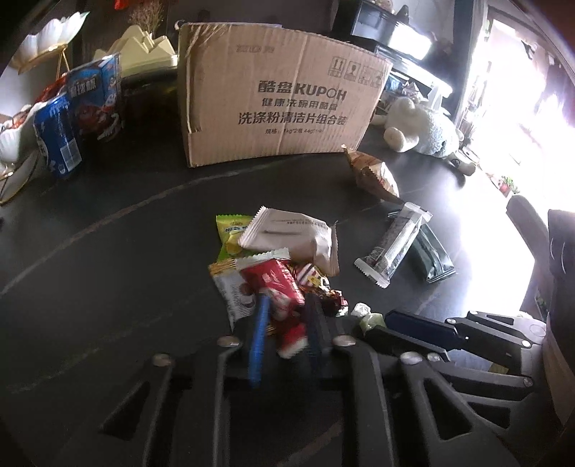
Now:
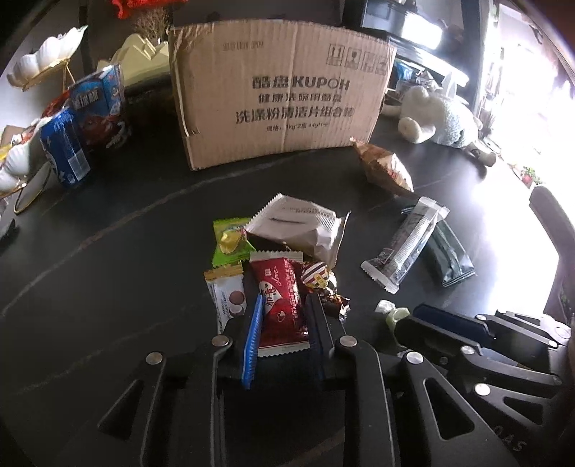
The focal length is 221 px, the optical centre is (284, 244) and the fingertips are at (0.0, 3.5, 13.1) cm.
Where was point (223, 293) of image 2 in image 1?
[232, 286]
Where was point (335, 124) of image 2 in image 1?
[328, 131]
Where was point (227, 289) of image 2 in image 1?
[235, 282]
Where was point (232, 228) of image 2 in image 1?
[235, 228]
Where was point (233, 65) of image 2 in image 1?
[243, 67]
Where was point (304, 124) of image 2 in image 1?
[300, 129]
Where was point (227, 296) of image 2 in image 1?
[236, 288]
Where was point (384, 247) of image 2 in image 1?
[375, 246]
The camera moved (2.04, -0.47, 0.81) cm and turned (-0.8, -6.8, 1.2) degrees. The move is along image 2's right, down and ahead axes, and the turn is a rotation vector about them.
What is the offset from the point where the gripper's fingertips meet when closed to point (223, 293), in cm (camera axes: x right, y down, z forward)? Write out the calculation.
Same point in image 1: (232, 286)
Lens distortion: small
With the camera's turn undone = (232, 286) rotated by (0.8, 6.8, -1.2) degrees = (260, 283)
Shift in x = 260 − 223 = 37 px
Pixels from centre = 260 − 284 = -24 px
Depth = (focal length × move right − pixels from centre × move ahead) ÷ shift = (221 × 2.04 − (-24) × 0.81) ÷ 37 = (450.84 − (-19.44)) ÷ 37 = 470.28 ÷ 37 = 12.7 cm
Right of the camera ≈ -3.7 cm
Down from the camera ≈ 3.0 cm
From the fingertips = (right, down, depth) − fingertips = (-3.7, 3.0, 12.7) − (0.0, 3.5, 13.1) = (-3.7, -0.5, -0.4) cm
Between the fingers? maybe
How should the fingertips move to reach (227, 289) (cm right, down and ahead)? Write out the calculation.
Same point in image 1: (235, 282)
Lens distortion: small
With the camera's turn undone = (235, 282) rotated by (0.8, 6.8, -1.2) degrees = (263, 279)
Shift in x = 263 − 227 = 36 px
Pixels from centre = 263 − 284 = -21 px
Depth = (focal length × move right − pixels from centre × move ahead) ÷ shift = (221 × 2.04 − (-21) × 0.81) ÷ 36 = (450.84 − (-17.01)) ÷ 36 = 467.85 ÷ 36 = 13.0 cm
Right of the camera ≈ -3.5 cm
Down from the camera ≈ 2.8 cm
From the fingertips = (right, down, depth) − fingertips = (-3.5, 2.8, 13.0) − (0.0, 3.5, 13.1) = (-3.5, -0.7, -0.1) cm
Between the fingers? maybe
